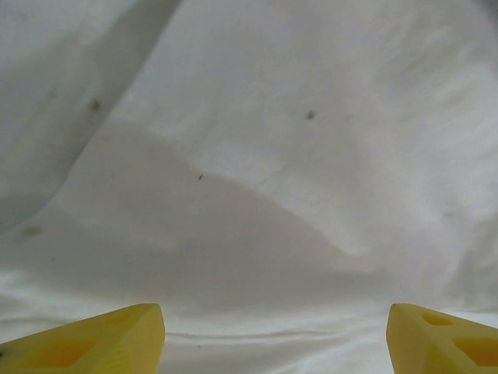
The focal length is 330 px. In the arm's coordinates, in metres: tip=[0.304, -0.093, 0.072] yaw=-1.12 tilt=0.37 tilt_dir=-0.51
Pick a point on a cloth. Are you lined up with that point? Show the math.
Cloth: at (312, 161)
Going straight down, the gripper lands at: (235, 249)
Offset right in the picture ≈ 0.035 m
Offset up in the picture ≈ 0.038 m
Picture right, in the arm's axes = (cos(yaw), sin(yaw)) = (cos(-1.12), sin(-1.12)) = (0.436, -0.900)
Picture up, in the arm's axes = (-sin(yaw), cos(yaw)) = (0.900, 0.436)
Move = offset right * picture right + offset up * picture up = 0.035 * (0.436, -0.900) + 0.038 * (0.900, 0.436) = (0.049, -0.015) m
Target = tip + move = (0.304, -0.093) + (0.049, -0.015) = (0.353, -0.108) m
Distance to move = sqrt(0.049^2 + (-0.015)^2) = 0.051 m
Lined up (within 0.02 m)? 0.051 >= 0.02, so no
